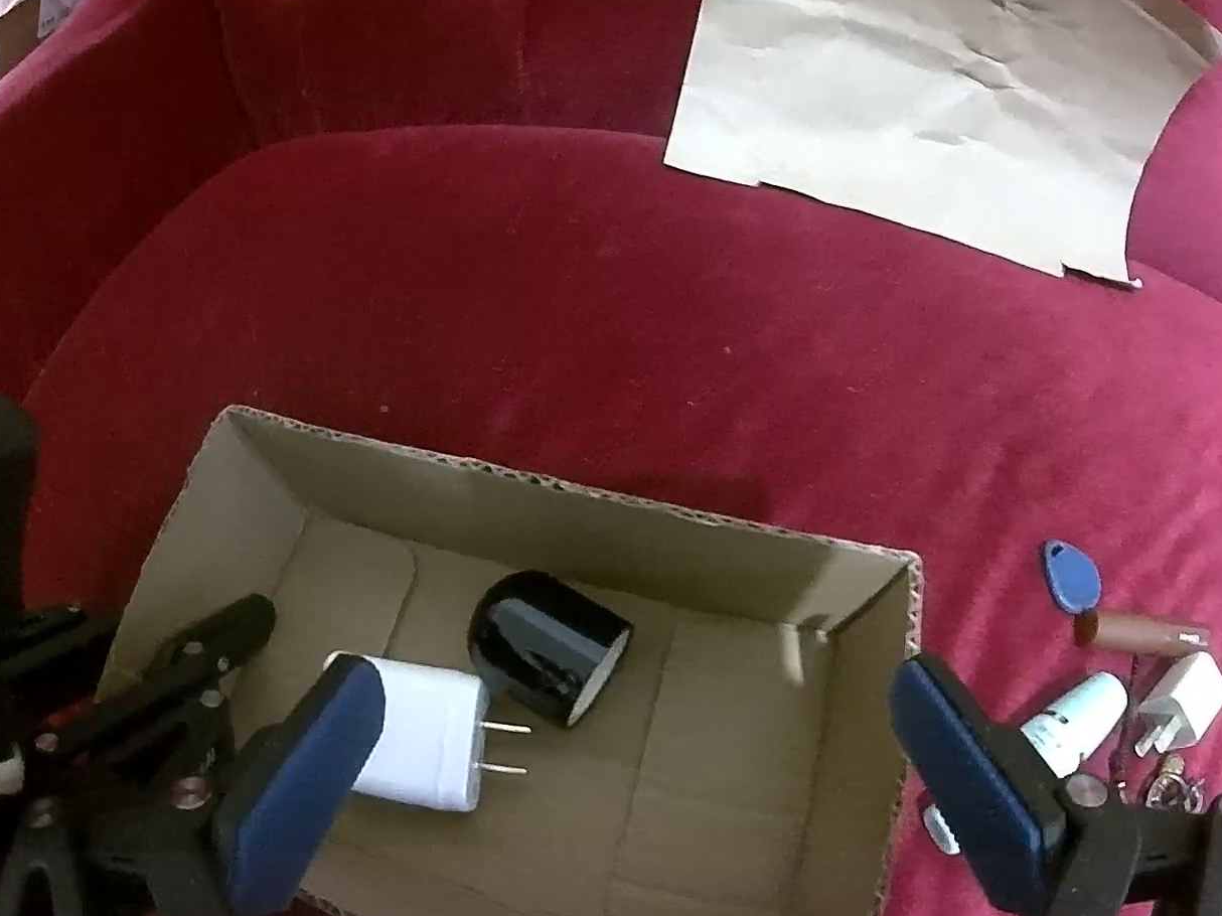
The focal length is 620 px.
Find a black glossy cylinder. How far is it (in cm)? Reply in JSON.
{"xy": [549, 658], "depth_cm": 16.1}
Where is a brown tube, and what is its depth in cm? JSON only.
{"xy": [1142, 633], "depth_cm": 18.2}
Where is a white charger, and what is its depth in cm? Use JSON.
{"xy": [428, 739], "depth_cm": 15.8}
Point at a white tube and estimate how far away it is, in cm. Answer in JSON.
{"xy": [1077, 719], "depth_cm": 16.3}
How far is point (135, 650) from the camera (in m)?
0.13
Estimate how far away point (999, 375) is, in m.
0.26
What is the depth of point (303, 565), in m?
0.21
